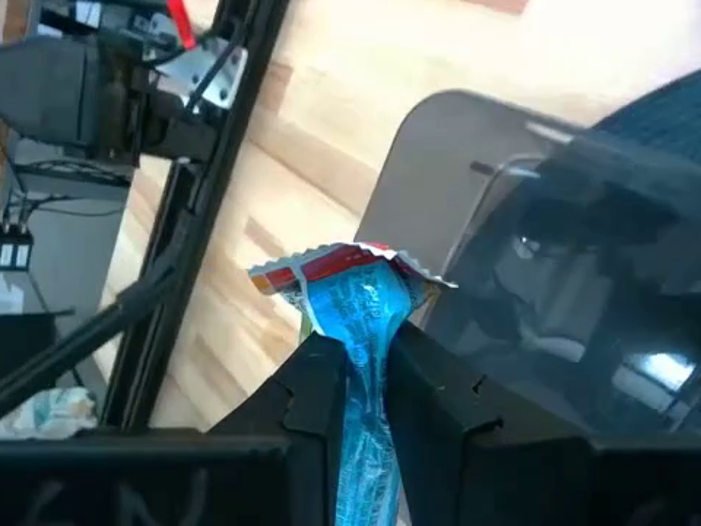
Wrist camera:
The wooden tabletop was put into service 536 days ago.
Query: I want to know how far the light blue bar seen at x=359, y=316 is from pixel x=605, y=43.
Result: 8.4 in
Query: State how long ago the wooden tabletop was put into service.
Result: The wooden tabletop was put into service 536 days ago.
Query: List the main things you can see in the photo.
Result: Blue wrapper, black gripper, grey bin, wooden surface, black metal frame, cables
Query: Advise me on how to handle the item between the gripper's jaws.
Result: Grip it gently to avoid tearing the wrapper
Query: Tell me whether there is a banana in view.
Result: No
